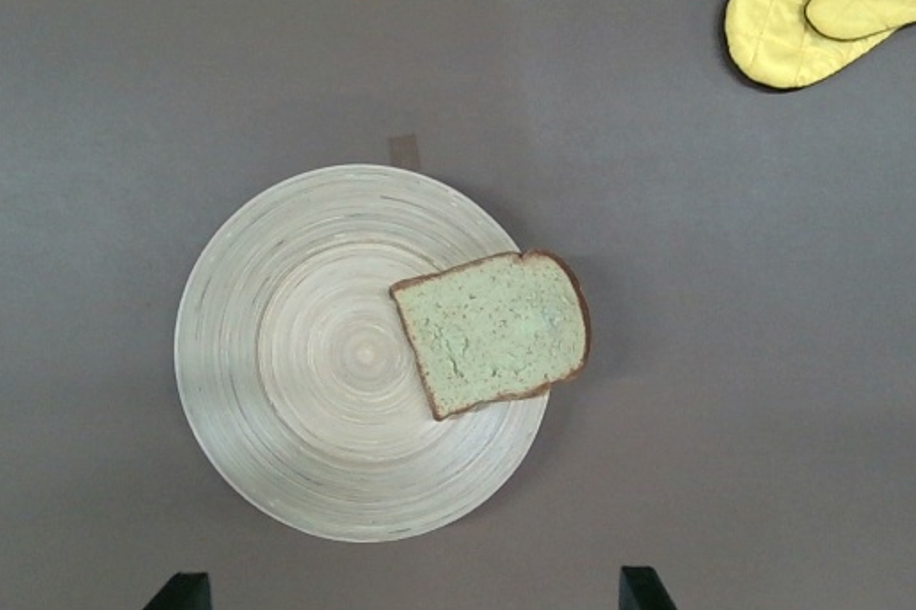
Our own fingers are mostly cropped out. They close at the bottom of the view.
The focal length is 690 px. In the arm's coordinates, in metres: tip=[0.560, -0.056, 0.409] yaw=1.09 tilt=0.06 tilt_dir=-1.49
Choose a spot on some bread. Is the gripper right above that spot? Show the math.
Bread: at (498, 331)
Going straight down, the gripper lands at: (472, 346)
Offset right in the image: about 0.020 m
Offset up in the image: about 0.013 m
Image right, in the arm's axes = (cos(yaw), sin(yaw)) = (cos(1.09), sin(1.09)) = (0.462, 0.887)
Image up, in the arm's axes = (-sin(yaw), cos(yaw)) = (-0.887, 0.462)
Move = offset right * image right + offset up * image up = 0.020 * (0.462, 0.887) + 0.013 * (-0.887, 0.462) = (-0.002, 0.024) m
Target = tip + move = (0.560, -0.056) + (-0.002, 0.024) = (0.558, -0.032) m
Length of the move = sqrt((-0.002)^2 + 0.024^2) = 0.024 m
Lined up (within 0.02 m)? 0.024 >= 0.02, so no
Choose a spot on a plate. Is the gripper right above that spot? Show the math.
Plate: at (297, 376)
Going straight down, the gripper lands at: (472, 346)
Offset right in the image: about -0.148 m
Offset up in the image: about -0.028 m
Image right, in the arm's axes = (cos(yaw), sin(yaw)) = (cos(1.09), sin(1.09)) = (0.462, 0.887)
Image up, in the arm's axes = (-sin(yaw), cos(yaw)) = (-0.887, 0.462)
Move = offset right * image right + offset up * image up = -0.148 * (0.462, 0.887) + (-0.028) * (-0.887, 0.462) = (-0.044, -0.144) m
Target = tip + move = (0.560, -0.056) + (-0.044, -0.144) = (0.516, -0.200) m
Length of the move = sqrt((-0.044)^2 + (-0.144)^2) = 0.151 m
Lined up (within 0.02 m)? 0.151 >= 0.02, so no
